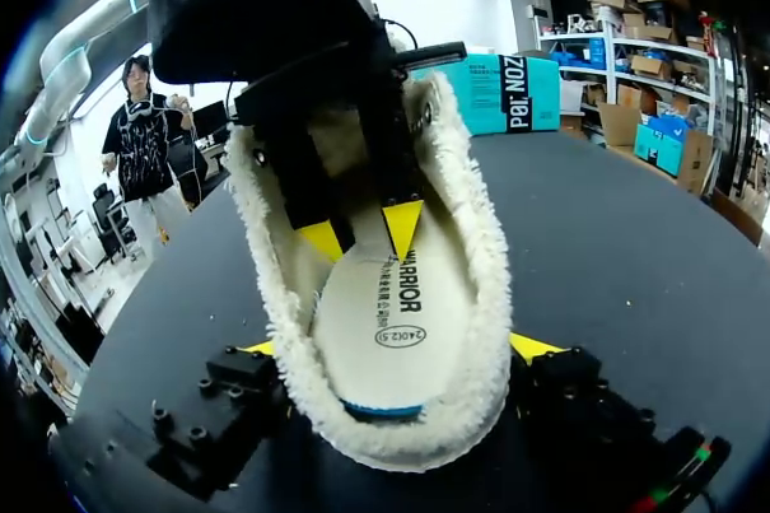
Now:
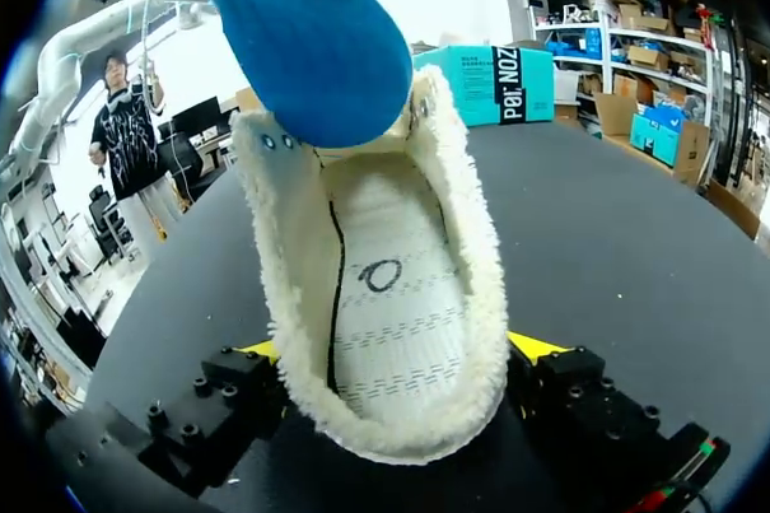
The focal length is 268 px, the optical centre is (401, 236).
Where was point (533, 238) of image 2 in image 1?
[541, 245]
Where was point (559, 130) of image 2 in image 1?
[564, 140]
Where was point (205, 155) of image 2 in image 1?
[210, 159]
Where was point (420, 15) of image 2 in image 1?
[428, 25]
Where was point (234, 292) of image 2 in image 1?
[238, 293]
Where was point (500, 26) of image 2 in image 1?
[505, 36]
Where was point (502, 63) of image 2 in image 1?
[508, 71]
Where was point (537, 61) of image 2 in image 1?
[543, 70]
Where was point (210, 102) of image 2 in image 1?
[217, 106]
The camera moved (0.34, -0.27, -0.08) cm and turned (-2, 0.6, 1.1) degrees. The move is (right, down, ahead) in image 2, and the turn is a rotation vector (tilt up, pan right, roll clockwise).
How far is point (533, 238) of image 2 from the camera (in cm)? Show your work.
Same point in image 1: (541, 245)
Lens distortion: too large to triangulate
Depth by eye: about 16.1 cm
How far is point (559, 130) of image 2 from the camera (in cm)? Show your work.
Same point in image 1: (564, 140)
Lens distortion: too large to triangulate
Depth by eye: about 38.5 cm
